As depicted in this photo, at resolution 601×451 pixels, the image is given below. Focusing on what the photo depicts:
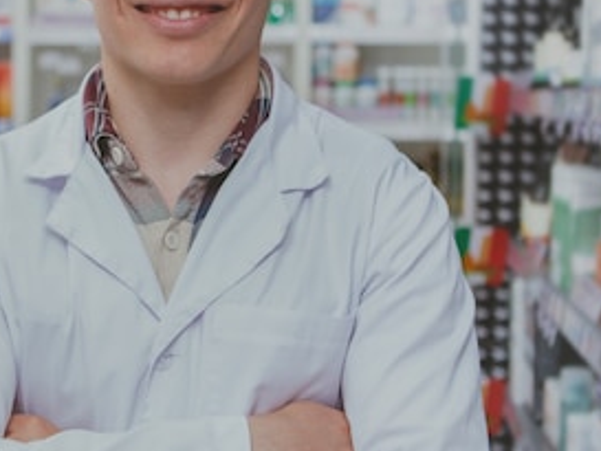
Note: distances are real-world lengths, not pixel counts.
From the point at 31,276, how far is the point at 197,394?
23 cm

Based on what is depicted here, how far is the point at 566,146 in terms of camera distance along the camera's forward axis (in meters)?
3.40

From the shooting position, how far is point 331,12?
19.6 feet

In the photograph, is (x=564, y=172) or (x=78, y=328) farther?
(x=564, y=172)

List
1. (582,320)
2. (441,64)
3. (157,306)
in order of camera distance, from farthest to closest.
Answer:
1. (441,64)
2. (582,320)
3. (157,306)

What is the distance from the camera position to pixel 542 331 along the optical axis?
3.33 meters

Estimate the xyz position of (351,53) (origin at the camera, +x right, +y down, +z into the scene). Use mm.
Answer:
(219, -749, 5923)

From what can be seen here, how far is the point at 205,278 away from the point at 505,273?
2.50 m

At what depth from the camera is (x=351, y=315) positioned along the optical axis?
150 centimetres

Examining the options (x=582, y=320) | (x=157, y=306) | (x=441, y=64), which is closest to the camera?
(x=157, y=306)

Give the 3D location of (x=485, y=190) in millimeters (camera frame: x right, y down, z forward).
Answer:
(508, -99, 3812)

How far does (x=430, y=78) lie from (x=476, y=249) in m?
2.33

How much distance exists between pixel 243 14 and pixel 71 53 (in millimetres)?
4750

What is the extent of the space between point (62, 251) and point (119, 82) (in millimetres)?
208

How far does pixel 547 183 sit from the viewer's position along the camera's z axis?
3812mm

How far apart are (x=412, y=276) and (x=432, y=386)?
0.41 ft

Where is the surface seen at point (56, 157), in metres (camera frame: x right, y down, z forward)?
(-0.28, -0.08, 1.53)

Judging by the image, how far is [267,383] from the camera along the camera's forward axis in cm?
146

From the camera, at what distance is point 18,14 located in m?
5.90

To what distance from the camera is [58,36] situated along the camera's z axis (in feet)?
19.3

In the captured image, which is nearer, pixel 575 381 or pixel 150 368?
pixel 150 368

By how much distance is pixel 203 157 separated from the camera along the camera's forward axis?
155cm

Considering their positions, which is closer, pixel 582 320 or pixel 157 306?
pixel 157 306
